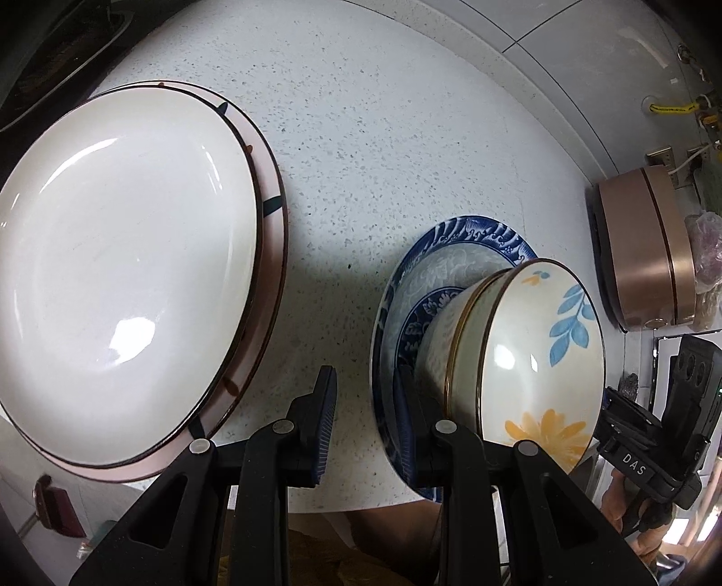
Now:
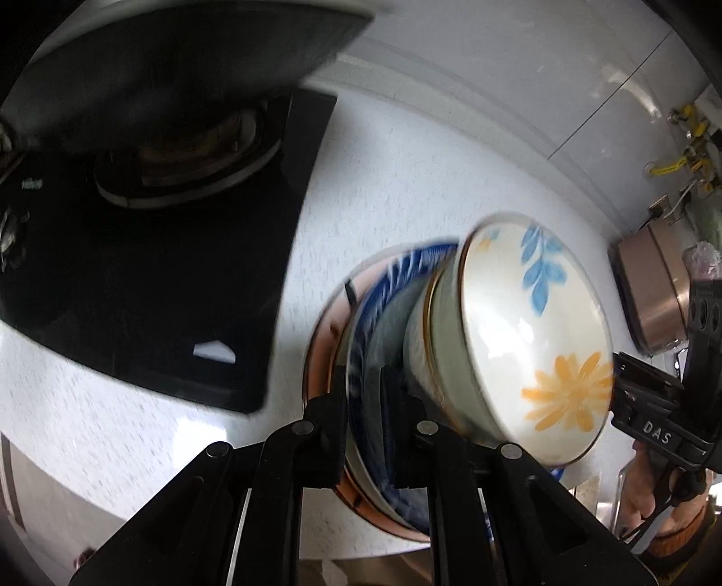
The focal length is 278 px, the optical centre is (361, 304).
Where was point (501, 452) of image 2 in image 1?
on the gripper
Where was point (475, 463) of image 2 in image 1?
on the gripper
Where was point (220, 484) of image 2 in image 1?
on the gripper
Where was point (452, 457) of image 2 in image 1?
on the gripper
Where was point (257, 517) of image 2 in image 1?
on the gripper
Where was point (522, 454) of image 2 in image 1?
on the gripper
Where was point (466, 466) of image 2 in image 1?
on the gripper
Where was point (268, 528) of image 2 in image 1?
on the gripper
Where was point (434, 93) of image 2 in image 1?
out of view
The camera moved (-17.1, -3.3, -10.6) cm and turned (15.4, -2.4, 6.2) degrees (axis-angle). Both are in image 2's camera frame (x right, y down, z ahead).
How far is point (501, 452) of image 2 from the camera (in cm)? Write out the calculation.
Same point in image 1: it moves with the camera, so can't triangulate
Estimated depth ≈ 6.4 cm
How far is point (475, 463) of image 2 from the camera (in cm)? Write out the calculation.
Same point in image 1: it moves with the camera, so can't triangulate
Estimated depth ≈ 6.5 cm
